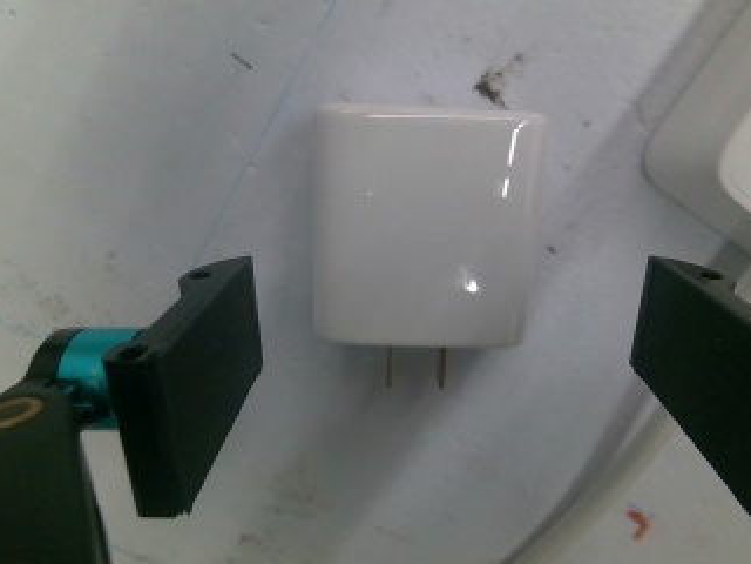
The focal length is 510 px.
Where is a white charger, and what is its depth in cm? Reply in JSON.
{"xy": [428, 170], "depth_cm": 9.8}
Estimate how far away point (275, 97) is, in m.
0.119
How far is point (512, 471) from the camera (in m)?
0.147
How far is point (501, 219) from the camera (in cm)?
10.0
